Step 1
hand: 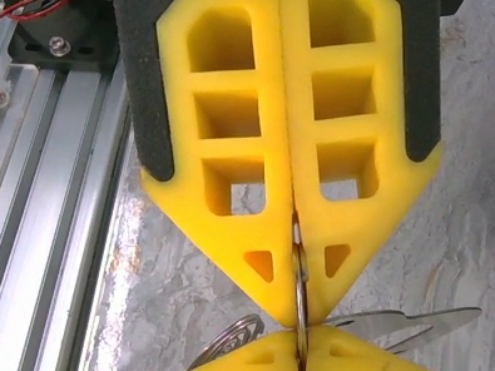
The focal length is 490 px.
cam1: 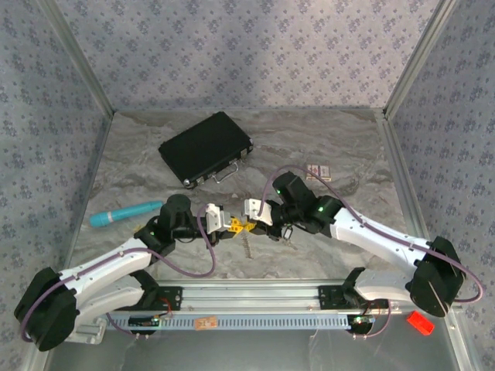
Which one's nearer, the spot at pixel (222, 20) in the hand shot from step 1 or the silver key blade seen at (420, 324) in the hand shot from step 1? the spot at pixel (222, 20) in the hand shot from step 1
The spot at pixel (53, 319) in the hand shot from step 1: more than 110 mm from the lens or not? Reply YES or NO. YES
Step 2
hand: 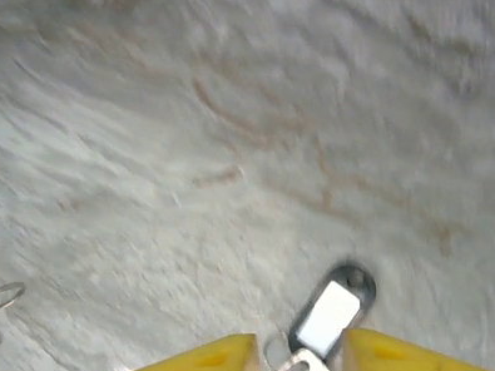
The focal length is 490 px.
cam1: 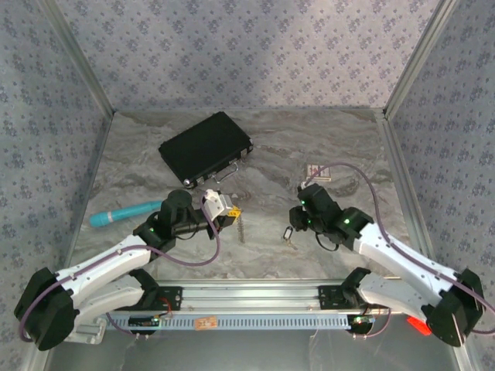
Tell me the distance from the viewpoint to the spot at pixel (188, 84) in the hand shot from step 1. 79 mm
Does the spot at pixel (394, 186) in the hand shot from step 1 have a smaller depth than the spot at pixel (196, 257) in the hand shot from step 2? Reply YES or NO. YES
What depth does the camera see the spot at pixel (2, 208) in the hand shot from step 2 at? 269 mm
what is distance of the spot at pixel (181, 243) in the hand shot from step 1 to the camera 279 mm
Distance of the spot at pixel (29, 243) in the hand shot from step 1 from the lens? 285 mm
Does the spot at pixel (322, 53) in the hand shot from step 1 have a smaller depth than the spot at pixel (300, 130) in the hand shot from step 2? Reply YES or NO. YES
